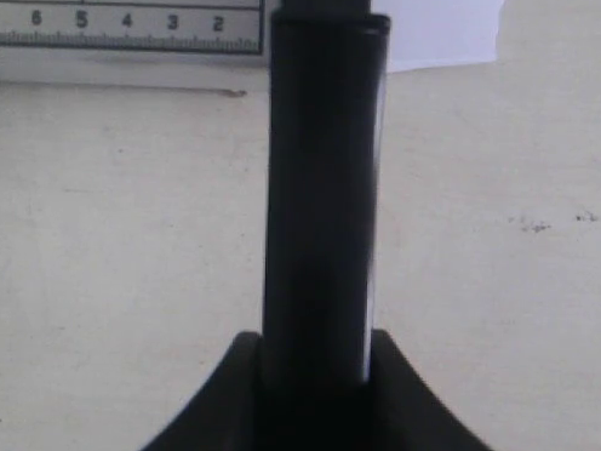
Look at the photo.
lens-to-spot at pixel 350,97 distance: 3.3 inches.
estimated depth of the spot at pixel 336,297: 3.5 inches.
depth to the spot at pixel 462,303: 6.7 inches.
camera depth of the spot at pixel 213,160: 6.8 inches.
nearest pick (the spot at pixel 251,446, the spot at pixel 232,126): The spot at pixel 251,446.
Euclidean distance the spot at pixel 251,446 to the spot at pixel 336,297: 0.9 inches.
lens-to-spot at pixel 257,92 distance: 6.7 inches.
